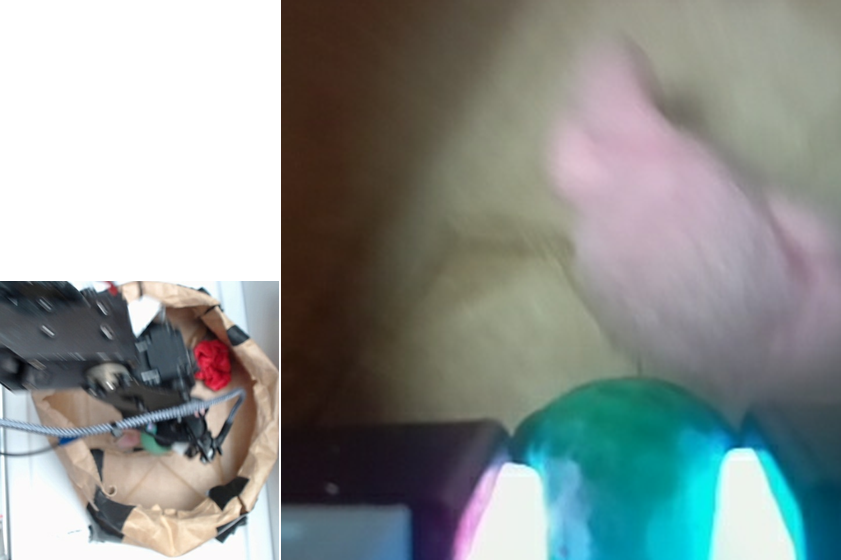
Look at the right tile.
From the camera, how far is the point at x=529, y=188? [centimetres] Around 16.6 cm.
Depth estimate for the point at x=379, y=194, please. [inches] The point at x=379, y=194 sits about 6.6 in away.
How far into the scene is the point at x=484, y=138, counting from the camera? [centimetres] Its depth is about 16.7 cm.
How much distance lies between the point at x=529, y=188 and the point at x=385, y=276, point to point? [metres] Just about 0.044 m.
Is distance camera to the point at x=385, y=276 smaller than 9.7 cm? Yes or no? No.
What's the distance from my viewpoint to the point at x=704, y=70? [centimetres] The camera is 14.9 cm from the point at x=704, y=70.
